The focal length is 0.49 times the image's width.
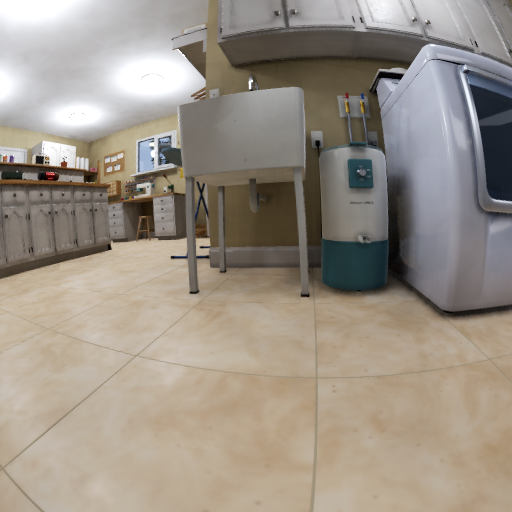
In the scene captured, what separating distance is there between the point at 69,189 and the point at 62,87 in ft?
5.716

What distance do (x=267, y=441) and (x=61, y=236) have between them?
9.430 feet

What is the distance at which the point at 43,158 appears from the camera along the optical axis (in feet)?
7.184

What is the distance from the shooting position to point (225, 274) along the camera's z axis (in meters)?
1.454

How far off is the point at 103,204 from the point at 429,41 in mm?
3669

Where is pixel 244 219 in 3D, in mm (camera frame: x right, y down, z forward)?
(-73, -233, 1575)

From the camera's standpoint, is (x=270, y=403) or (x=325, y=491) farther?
(x=270, y=403)

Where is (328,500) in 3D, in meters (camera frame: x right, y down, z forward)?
(0.092, 0.309, 0.197)

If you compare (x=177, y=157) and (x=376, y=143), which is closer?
(x=376, y=143)

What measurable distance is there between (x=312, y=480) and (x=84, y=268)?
2232 millimetres

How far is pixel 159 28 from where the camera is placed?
5.548 ft

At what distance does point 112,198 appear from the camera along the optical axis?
187.18 inches

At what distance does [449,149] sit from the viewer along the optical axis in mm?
568

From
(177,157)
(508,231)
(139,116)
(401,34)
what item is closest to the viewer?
(508,231)

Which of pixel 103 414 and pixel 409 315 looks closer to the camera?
pixel 103 414

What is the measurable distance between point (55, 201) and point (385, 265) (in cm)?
299.3

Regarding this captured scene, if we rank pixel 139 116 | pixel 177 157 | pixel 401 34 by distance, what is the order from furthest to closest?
1. pixel 139 116
2. pixel 177 157
3. pixel 401 34

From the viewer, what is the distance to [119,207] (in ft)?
13.336

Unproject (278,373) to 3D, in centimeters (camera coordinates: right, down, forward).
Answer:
(5.0, 25.9, 50.6)

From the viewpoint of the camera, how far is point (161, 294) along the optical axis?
3.617 ft

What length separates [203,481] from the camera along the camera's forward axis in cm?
23.8

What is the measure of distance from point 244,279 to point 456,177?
108.3 cm

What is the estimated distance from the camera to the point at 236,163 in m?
0.946
